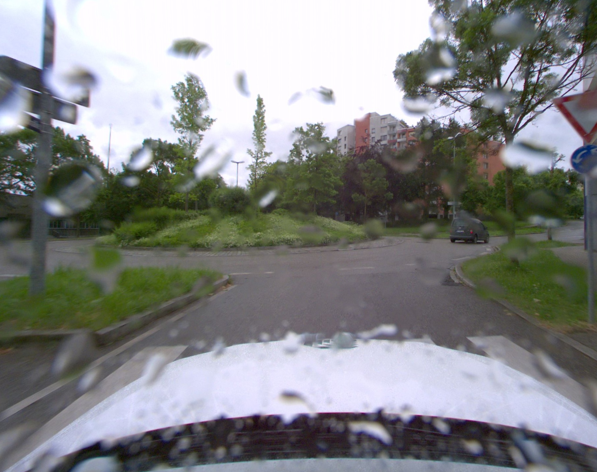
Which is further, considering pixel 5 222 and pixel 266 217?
pixel 5 222

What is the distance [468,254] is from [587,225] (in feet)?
25.3

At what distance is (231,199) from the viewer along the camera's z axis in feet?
72.8

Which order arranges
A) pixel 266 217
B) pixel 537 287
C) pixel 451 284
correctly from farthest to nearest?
pixel 266 217, pixel 451 284, pixel 537 287

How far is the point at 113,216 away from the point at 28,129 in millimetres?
43981

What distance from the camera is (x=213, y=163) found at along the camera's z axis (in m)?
28.3

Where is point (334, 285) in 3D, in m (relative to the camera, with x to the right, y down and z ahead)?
(0.87, 1.13, 7.45)

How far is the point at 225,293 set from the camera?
6795 millimetres

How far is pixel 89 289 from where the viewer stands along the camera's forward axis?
18.3 feet

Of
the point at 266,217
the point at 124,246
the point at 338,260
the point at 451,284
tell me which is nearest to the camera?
the point at 451,284

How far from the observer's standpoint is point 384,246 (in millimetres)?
17095

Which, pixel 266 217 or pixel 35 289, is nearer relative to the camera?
pixel 35 289

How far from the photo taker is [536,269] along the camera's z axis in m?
8.16

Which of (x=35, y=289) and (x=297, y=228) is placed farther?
(x=297, y=228)

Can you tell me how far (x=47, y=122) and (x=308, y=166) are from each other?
20799 millimetres

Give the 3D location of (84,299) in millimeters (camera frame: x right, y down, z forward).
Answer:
(-3046, 890, 4999)

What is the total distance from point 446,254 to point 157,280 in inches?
464

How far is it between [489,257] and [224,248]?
38.5ft

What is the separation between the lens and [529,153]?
458 cm

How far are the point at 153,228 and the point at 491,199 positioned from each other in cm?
4852

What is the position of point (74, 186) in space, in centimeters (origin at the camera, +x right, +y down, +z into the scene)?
(-2232, -497, 3433)

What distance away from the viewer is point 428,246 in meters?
17.3

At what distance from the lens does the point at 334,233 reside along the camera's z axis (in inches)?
756
